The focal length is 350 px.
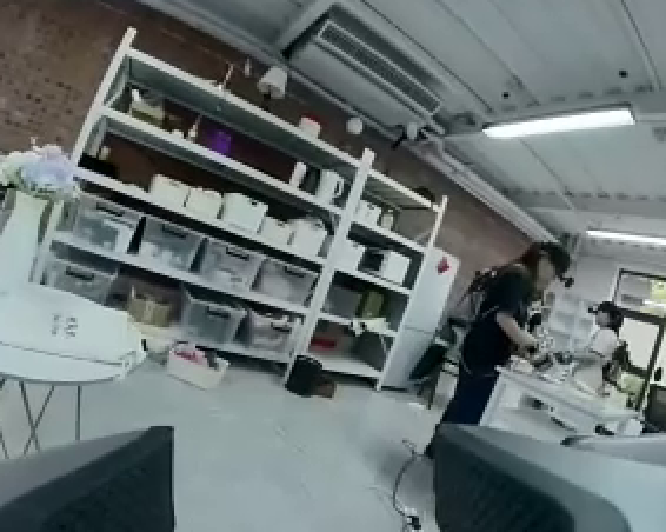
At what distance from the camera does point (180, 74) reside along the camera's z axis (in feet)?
6.52

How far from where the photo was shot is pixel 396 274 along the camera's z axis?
3.17 metres

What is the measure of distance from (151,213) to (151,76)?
39.20 inches

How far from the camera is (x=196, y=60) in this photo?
2.55 meters

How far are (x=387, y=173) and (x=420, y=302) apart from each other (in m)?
1.36

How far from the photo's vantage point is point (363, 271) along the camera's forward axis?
3.09m

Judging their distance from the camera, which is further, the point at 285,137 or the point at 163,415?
the point at 285,137

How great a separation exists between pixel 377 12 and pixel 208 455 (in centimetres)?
293.5

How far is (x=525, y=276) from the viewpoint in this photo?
5.933ft

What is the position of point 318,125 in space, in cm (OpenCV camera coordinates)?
(-10.1, -107.7, 261.6)

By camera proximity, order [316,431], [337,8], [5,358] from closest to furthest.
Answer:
[5,358] < [316,431] < [337,8]

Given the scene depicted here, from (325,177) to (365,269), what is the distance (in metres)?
0.92

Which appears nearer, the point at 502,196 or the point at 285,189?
the point at 285,189

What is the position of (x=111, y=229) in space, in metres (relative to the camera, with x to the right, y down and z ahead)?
(-1.355, -0.222, 1.946)

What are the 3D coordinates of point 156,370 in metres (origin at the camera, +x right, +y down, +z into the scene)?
(-1.064, 0.645, 1.968)

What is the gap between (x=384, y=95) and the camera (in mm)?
2831

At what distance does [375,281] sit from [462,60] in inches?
76.22

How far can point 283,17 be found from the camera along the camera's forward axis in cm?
257.9

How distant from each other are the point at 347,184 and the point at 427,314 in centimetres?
147.0

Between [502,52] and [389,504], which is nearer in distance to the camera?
[389,504]

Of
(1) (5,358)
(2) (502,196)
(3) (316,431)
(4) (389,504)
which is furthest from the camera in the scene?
(2) (502,196)

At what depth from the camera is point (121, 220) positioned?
77.11 inches

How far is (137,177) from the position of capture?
2.44 meters
